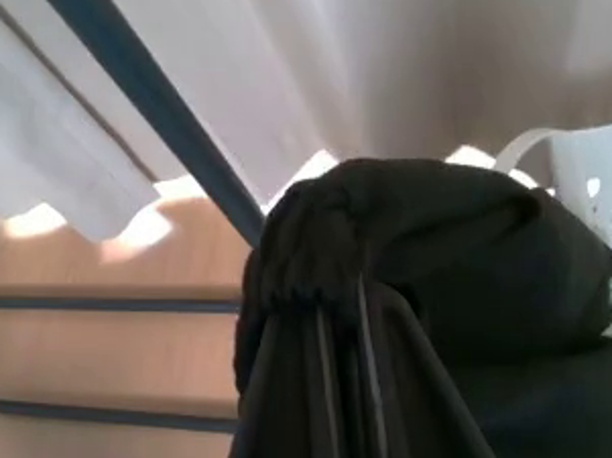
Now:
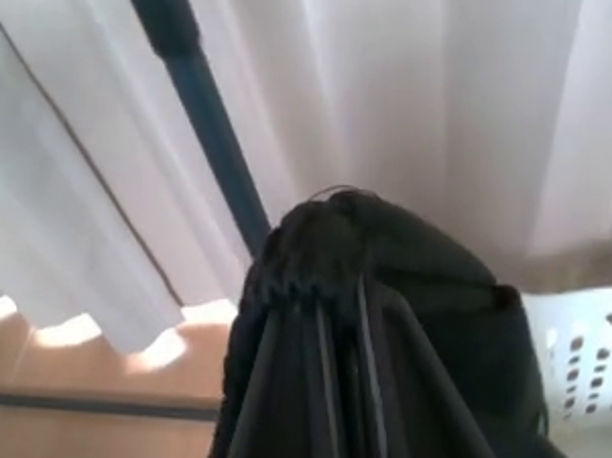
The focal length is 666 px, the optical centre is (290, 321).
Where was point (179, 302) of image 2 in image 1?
[152, 177]
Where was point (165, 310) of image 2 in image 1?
[137, 189]
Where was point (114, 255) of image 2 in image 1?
[56, 125]
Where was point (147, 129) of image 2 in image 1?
out of view
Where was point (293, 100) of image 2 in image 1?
out of view
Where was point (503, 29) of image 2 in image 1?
out of view
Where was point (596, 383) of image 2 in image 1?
out of view
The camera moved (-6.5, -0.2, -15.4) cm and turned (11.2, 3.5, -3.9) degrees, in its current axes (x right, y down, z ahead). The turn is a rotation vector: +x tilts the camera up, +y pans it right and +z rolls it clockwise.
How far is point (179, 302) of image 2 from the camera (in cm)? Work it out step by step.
Same point in image 1: (152, 177)
Lens distortion: small
Without the rotation = (152, 177) rotated by (-11.2, -3.5, 3.9) degrees = (118, 298)
Parallax in x = 118 - 179 = -61 px
Pixels from centre = 118 - 290 = -172 px
Depth = (focal length * move right - pixels from centre * move ahead) / parallax = (666 * (-6.5) - (-172) * (-15.4)) / (-61) = (-4329 - 2648.8) / (-61) = -6977.8 / (-61) = 114.4 cm
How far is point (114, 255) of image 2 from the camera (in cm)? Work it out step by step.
Same point in image 1: (56, 125)
Lens distortion: small
Without the rotation = (56, 125) rotated by (-11.2, -3.5, 3.9) degrees = (29, 241)
Parallax in x = 29 - 114 = -85 px
Pixels from centre = 29 - 290 = -261 px
Depth = (focal length * move right - pixels from centre * move ahead) / parallax = (666 * (-6.5) - (-261) * (-15.4)) / (-85) = (-4329 - 4019.4) / (-85) = -8348.4 / (-85) = 98.2 cm
